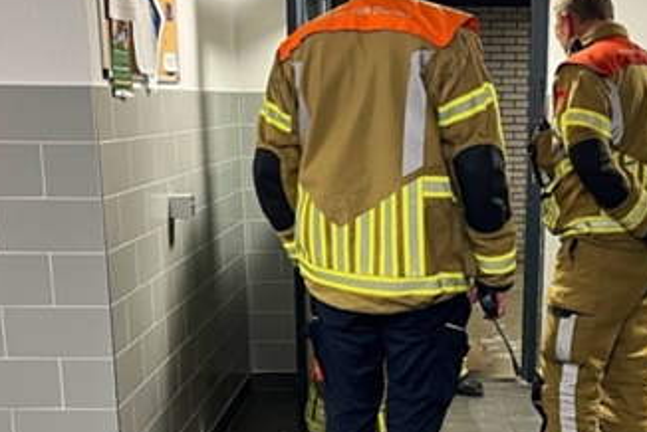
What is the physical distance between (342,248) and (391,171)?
22cm

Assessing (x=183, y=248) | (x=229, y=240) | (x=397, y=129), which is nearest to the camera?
(x=397, y=129)

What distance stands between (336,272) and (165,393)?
3.18ft

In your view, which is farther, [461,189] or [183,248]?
[183,248]

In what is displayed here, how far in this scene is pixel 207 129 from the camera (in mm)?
3804

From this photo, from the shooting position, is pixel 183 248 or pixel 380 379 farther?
pixel 183 248

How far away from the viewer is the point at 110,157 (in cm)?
258

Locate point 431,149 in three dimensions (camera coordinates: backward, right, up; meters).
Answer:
(-2.28, 0.25, 0.15)

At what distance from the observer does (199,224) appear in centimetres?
359

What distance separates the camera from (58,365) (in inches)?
102

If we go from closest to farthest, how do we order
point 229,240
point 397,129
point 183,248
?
point 397,129, point 183,248, point 229,240

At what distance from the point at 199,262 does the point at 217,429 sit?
68 cm

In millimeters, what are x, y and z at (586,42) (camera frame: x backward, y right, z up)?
(-2791, 759, 502)

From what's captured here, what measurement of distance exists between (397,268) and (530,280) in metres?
2.30

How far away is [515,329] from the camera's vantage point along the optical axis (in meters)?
5.81

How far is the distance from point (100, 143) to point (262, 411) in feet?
6.48

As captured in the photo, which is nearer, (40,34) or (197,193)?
(40,34)

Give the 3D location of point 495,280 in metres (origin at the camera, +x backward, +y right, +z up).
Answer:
(-2.33, 0.42, -0.16)

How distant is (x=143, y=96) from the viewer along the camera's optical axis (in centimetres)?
293

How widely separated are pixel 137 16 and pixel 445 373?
132 centimetres

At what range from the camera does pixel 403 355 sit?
2354 mm

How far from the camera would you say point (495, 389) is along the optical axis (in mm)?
4418

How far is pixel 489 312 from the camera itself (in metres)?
2.41
